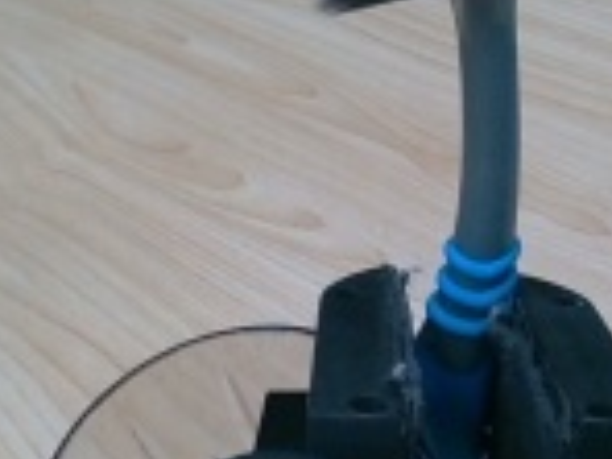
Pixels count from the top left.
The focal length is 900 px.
[request] Distance of pixel (93, 258) from the lens (metres)?
[reply] 0.379
[request] Work out whether pixel (328, 26) or pixel (465, 332) is the more distant one.
[reply] pixel (328, 26)
[request] Taking depth into account, what's the distance between pixel (142, 208) and pixel (465, 332) (metres)?
[reply] 0.313
[request] Please tell me the depth of pixel (477, 150) as seen from the camera. Answer in metres.
[reply] 0.089
